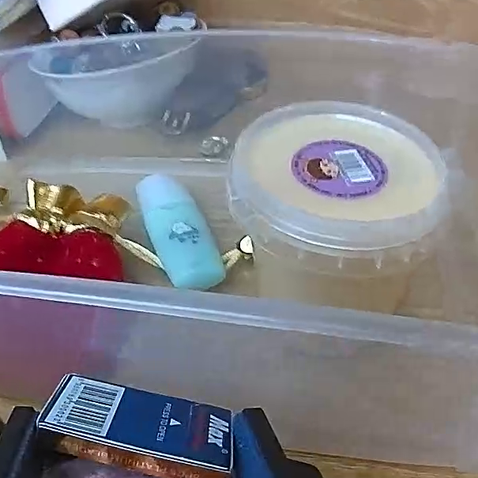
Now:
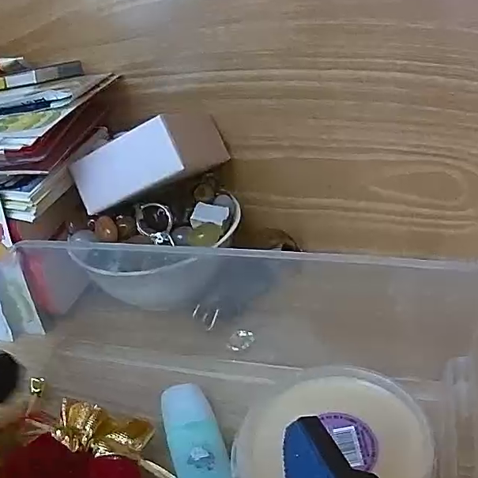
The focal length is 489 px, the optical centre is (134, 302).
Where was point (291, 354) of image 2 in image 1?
hidden
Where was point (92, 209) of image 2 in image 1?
[55, 25]
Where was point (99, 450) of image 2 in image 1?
[72, 226]
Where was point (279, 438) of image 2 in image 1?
[276, 161]
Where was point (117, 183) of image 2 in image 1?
out of view
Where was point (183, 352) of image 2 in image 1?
[154, 159]
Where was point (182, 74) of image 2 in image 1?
out of view
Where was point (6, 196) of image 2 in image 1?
out of view
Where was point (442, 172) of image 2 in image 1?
out of view
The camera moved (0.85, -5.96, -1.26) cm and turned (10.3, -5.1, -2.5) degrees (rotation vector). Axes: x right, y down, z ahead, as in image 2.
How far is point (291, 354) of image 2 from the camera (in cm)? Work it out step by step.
Same point in image 1: hidden, so can't triangulate
Depth ≈ 25.4 cm
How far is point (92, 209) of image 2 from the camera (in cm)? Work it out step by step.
Same point in image 1: (55, 25)
Lens distortion: too large to triangulate
Depth ≈ 29.0 cm
